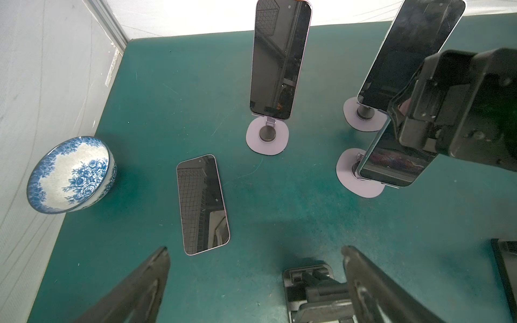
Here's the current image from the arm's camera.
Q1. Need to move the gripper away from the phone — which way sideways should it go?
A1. right

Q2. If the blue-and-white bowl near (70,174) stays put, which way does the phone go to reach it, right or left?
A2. left

